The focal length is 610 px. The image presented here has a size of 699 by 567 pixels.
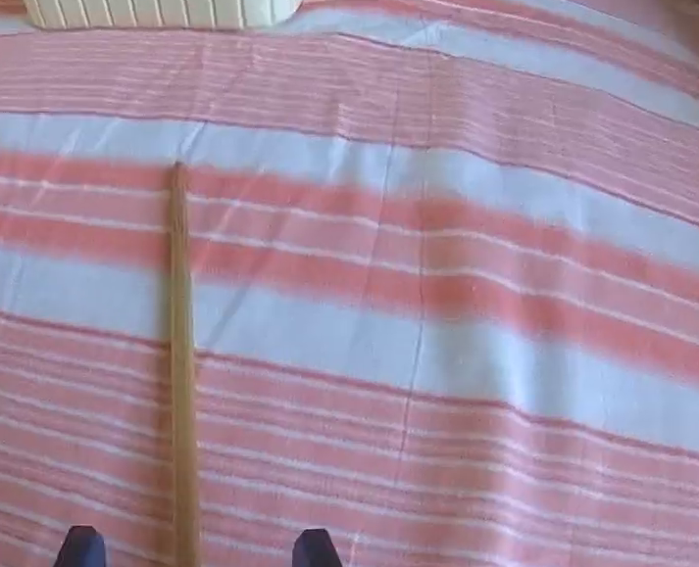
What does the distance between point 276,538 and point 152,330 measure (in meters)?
0.075

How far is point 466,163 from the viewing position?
23.5 cm

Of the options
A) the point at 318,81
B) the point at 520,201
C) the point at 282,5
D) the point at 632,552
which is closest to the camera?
the point at 632,552

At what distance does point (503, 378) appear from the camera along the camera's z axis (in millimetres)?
178

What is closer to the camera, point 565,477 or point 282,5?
point 565,477

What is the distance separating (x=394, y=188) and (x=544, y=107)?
101 millimetres

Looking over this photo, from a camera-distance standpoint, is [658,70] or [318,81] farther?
[658,70]

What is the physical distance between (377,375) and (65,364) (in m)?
0.095

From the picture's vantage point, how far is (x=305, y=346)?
0.589 feet

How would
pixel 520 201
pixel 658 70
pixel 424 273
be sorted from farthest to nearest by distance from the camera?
pixel 658 70
pixel 520 201
pixel 424 273

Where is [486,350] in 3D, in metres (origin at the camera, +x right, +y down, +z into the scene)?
(0.043, 0.019, 0.183)

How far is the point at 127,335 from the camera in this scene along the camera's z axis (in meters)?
0.175

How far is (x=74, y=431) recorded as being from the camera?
0.154m

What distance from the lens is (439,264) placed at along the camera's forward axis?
0.666 ft

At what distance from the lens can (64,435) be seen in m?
0.153

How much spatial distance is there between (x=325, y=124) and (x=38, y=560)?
19.4cm

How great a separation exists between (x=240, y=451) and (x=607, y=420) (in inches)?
4.45

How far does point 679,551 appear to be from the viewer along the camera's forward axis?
14.9cm

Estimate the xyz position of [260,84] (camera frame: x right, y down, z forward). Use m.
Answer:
(-0.036, -0.090, 0.260)

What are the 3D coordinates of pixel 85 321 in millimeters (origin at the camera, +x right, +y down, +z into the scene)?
(-83, 11, 178)

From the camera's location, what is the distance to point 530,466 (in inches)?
6.35

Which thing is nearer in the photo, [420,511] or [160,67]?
[420,511]

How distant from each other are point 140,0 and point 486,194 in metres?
0.199
